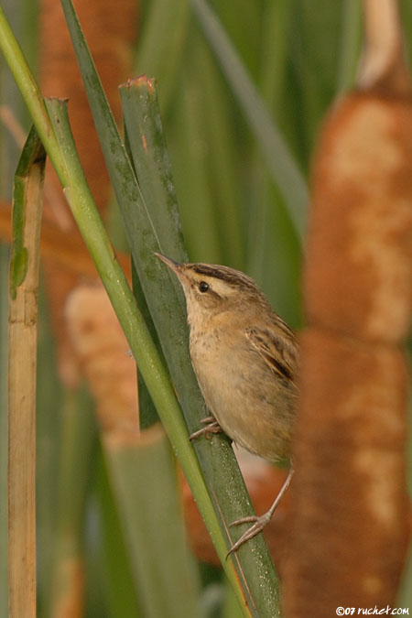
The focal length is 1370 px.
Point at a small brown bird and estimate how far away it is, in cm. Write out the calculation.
Position in the image: (241, 366)
Endpoints: (213, 265), (268, 520)
Size in pixels = √((268 − 213)² + (520 − 265)²) = 261 px
Physical size ≈ 7.3 cm
Distance from the camera = focal length × physical size / size in pixels = 1370 × 7.3 / 261 = 38.3 cm
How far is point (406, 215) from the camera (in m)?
0.220
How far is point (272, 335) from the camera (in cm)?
38.8
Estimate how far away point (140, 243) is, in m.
0.289
